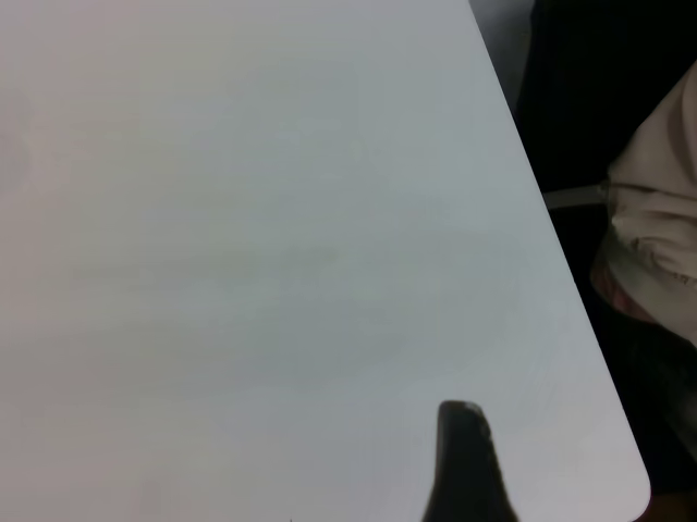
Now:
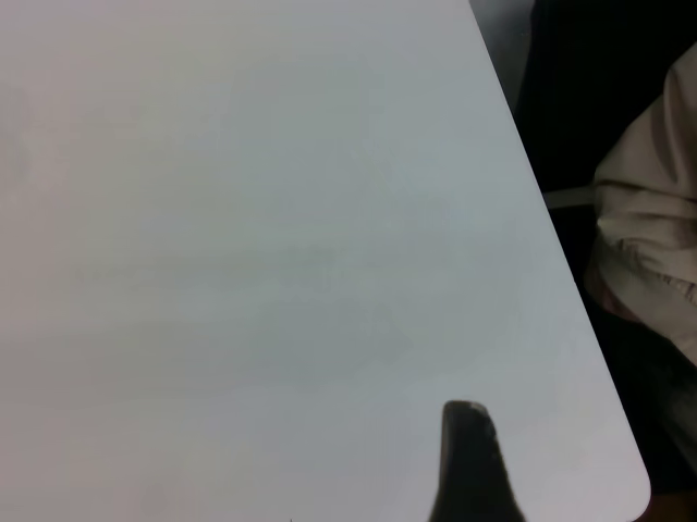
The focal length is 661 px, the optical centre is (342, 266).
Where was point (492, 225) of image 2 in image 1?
[491, 225]
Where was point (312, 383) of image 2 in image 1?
[310, 383]
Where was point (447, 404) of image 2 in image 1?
[442, 404]
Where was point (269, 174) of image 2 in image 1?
[268, 175]
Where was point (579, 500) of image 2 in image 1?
[578, 501]
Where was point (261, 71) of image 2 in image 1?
[261, 72]
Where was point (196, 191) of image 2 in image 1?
[195, 192]
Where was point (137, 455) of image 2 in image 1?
[136, 455]
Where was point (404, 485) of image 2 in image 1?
[402, 485]
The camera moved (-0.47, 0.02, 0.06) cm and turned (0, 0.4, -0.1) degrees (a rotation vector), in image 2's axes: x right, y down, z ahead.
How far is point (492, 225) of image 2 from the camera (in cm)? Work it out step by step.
Same point in image 1: (491, 225)
Lens distortion: small
Without the rotation = (491, 225) rotated by (0, -0.4, 0.1) degrees = (486, 225)
Parallax in x = 486 − 492 = -6 px, too small to triangulate
Depth by eye ≈ 55.3 cm
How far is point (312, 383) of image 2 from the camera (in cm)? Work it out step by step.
Same point in image 1: (310, 383)
Lens distortion: small
Without the rotation = (310, 383) rotated by (0, -0.4, 0.1) degrees = (305, 383)
Parallax in x = 305 − 312 = -7 px, too small to triangulate
Depth by eye ≈ 46.8 cm
